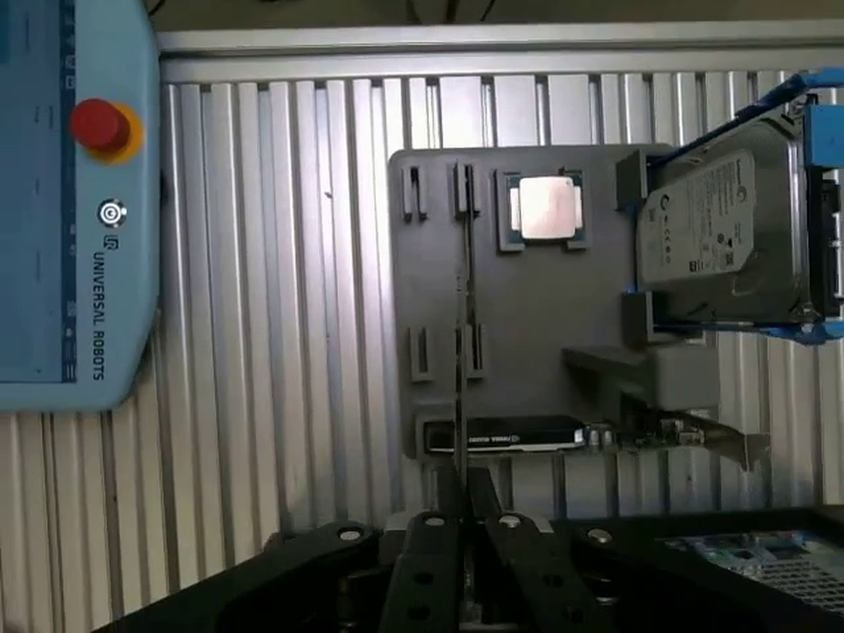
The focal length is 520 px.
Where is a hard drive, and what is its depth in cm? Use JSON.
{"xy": [719, 218], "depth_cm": 27.4}
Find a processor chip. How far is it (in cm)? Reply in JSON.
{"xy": [547, 207], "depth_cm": 35.3}
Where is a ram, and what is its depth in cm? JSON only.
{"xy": [462, 317], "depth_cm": 36.3}
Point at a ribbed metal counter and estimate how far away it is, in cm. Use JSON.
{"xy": [303, 330], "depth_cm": 36.7}
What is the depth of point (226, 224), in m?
0.36
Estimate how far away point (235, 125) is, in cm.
36.6
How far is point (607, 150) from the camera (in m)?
0.37
